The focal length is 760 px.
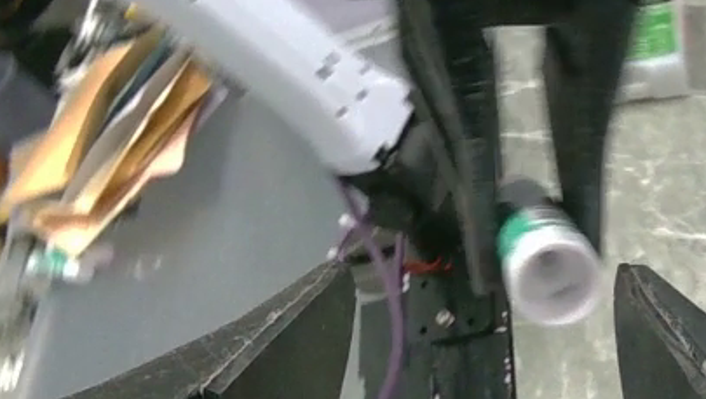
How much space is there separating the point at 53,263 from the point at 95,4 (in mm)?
471

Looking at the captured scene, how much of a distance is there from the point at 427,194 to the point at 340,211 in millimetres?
194

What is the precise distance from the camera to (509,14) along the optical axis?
16.7 cm

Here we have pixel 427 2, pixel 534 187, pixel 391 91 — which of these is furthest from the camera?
pixel 391 91

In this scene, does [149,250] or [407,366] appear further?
[149,250]

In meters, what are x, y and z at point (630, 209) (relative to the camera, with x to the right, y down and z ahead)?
(0.216, 0.009, 0.565)

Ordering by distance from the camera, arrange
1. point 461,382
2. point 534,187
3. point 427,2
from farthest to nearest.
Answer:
point 461,382 > point 534,187 > point 427,2

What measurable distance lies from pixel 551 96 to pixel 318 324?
3.47 inches

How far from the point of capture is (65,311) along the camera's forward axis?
83.1 centimetres

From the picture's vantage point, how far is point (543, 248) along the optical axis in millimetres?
150

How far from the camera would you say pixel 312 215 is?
2.397 feet

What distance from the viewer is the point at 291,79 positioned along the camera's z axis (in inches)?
18.72

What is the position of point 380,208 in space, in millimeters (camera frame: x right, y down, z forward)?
(21, 6, 541)

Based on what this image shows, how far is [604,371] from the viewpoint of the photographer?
50.9 cm

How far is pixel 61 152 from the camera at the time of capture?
2.677ft

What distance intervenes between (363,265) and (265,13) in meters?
0.27

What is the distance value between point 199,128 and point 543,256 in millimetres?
772

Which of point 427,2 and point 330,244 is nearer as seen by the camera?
point 427,2

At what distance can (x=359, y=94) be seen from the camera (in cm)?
49.7

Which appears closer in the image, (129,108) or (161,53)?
(129,108)

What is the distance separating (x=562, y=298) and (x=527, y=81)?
0.56m

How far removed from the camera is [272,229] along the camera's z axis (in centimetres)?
74.7

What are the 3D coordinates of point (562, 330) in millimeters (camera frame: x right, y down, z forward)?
(154, 97, 543)
